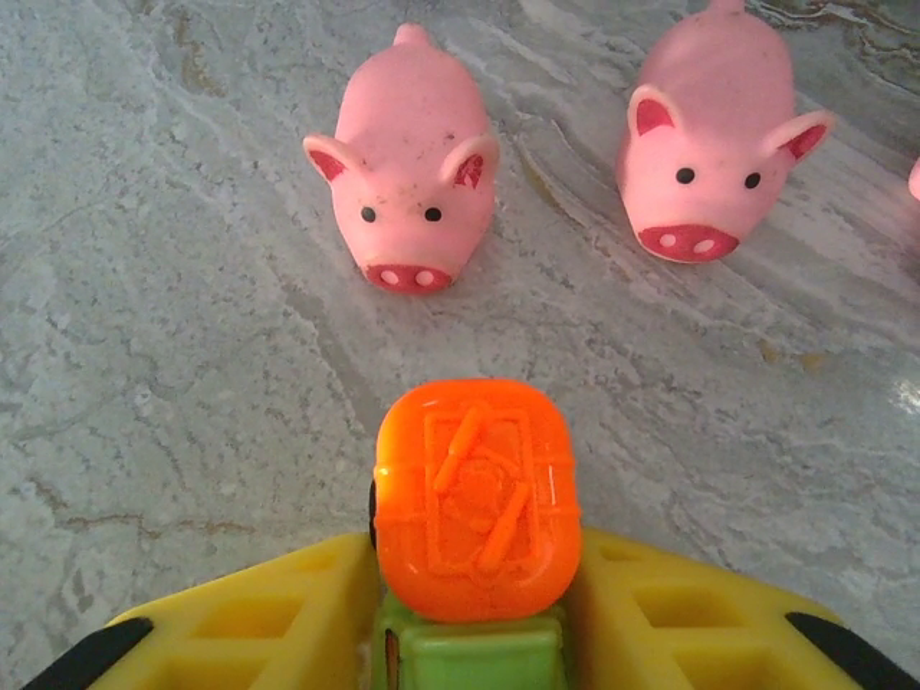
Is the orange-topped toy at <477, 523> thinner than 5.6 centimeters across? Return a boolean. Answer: true
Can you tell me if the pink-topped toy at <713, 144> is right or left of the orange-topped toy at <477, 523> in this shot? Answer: right
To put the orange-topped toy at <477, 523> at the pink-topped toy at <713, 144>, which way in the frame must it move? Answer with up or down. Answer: up
